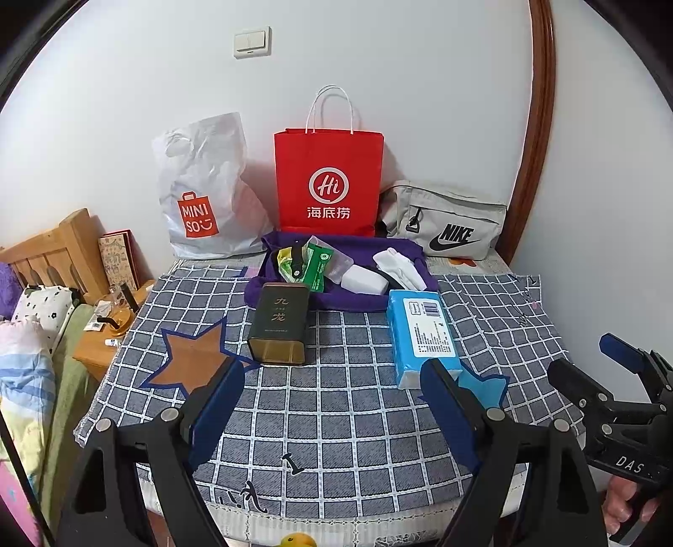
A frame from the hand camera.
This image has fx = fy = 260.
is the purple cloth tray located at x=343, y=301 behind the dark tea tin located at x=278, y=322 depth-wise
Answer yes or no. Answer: yes
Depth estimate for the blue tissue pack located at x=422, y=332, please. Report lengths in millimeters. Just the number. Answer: 354
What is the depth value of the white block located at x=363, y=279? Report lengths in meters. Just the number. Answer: 0.481
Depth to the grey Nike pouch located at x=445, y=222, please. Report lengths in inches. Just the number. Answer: 22.1
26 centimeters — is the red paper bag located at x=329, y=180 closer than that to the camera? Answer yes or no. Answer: no
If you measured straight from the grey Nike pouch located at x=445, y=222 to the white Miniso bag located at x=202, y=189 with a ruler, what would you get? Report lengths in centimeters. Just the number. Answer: 54.0
